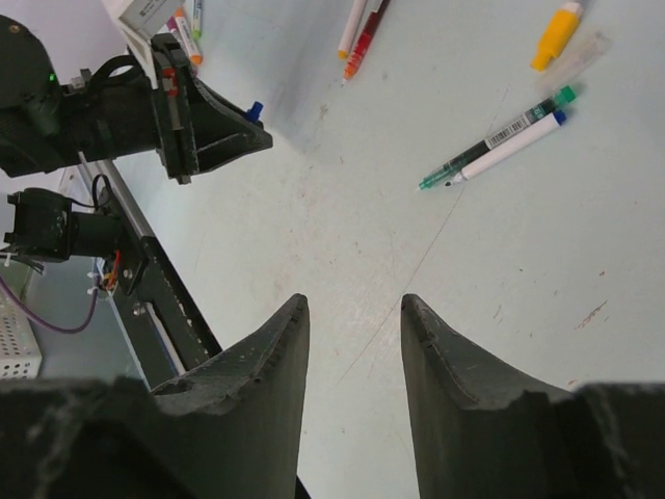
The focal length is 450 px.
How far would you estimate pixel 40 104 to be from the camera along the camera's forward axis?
26.4 cm

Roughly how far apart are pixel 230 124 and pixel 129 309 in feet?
1.214

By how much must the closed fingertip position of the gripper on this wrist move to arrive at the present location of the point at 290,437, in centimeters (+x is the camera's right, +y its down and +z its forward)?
(-1.7, 2.7, -4.1)

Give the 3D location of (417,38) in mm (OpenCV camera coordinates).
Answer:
(67, -166, 349)

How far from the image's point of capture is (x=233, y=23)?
0.534 meters

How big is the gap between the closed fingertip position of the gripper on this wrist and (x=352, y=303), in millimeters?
223

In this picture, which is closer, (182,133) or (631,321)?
(631,321)

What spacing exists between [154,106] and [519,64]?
25.7cm

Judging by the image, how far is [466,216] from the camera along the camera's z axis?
0.307 m

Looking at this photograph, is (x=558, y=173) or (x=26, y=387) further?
(x=558, y=173)

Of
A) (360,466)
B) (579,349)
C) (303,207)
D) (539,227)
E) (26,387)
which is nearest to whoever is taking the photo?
(26,387)

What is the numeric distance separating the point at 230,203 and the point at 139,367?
26.8 cm

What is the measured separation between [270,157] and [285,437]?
0.388m

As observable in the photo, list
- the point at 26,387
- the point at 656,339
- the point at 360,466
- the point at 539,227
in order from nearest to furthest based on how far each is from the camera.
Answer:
the point at 26,387 < the point at 656,339 < the point at 539,227 < the point at 360,466

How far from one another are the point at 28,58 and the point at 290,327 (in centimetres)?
25.1

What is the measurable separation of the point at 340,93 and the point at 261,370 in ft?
1.167

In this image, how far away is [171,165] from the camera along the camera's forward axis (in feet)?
1.190

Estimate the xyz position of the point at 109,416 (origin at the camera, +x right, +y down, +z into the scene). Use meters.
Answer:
(-0.019, 0.014, 0.039)

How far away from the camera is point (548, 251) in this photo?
267 millimetres

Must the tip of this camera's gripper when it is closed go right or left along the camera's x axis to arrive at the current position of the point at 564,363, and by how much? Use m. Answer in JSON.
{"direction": "right", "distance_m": 0.130}

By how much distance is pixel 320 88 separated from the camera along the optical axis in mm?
420

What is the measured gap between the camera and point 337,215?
0.390 metres

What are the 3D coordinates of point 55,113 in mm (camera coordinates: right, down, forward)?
(-173, -85, 287)

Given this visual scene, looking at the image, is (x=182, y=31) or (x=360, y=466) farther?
(x=182, y=31)

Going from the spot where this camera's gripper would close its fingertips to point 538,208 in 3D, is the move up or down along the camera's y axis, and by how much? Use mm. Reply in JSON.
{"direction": "up", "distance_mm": 44}

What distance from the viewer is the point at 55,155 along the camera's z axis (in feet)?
1.050

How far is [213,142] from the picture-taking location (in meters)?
0.390
